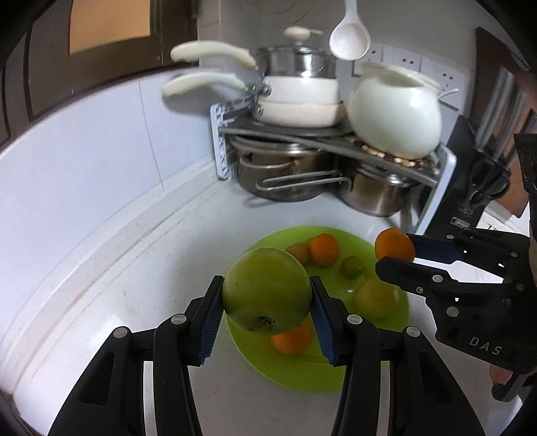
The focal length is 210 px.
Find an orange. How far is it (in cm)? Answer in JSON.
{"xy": [392, 242], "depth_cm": 12.5}
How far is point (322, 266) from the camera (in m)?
0.26
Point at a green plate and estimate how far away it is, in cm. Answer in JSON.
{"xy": [304, 373], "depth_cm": 15.7}
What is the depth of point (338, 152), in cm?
26.4
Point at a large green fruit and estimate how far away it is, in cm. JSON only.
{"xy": [265, 289], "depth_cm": 9.0}
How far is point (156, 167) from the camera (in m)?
0.30
